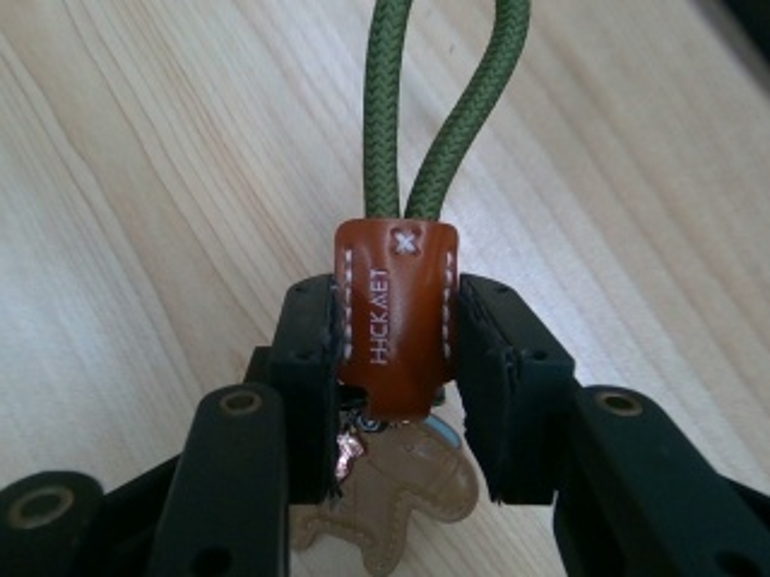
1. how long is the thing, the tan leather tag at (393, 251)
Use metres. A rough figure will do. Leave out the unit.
0.03
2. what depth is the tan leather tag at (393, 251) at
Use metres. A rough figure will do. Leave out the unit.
0.08
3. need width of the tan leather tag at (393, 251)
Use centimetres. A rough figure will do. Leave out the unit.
2
